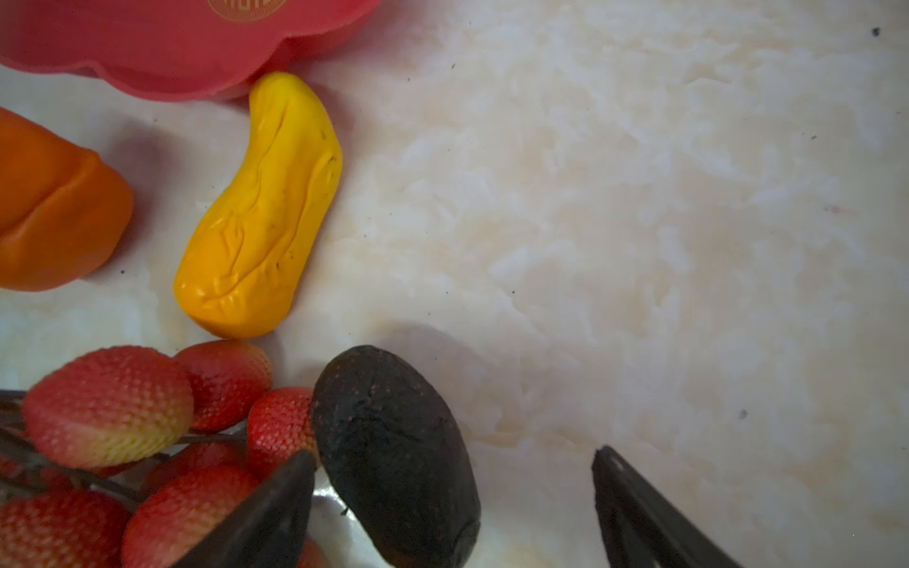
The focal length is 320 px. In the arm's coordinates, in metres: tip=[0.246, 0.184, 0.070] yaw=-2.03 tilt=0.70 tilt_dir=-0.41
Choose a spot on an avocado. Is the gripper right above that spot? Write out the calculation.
Avocado: pixel (393, 452)
Spot straight below the gripper: (449, 451)
Error right in the image ≈ -0.018 m
Error up in the image ≈ 0.001 m
Image right, in the arm's axes = (cos(yaw), sin(yaw)) = (cos(-2.03), sin(-2.03)) = (-0.443, -0.896)
Image up, in the arm's axes = (-sin(yaw), cos(yaw)) = (0.896, -0.443)
Move = error right × image right + error up × image up = -0.018 × (-0.443, -0.896) + 0.001 × (0.896, -0.443) = (0.009, 0.016) m
New position = tip + move = (0.246, 0.184) + (0.009, 0.016) = (0.255, 0.200) m
Length of the move = √(0.009² + 0.016²) = 0.018 m
Lined up (within 0.02 m)? 0.018 < 0.02, so yes
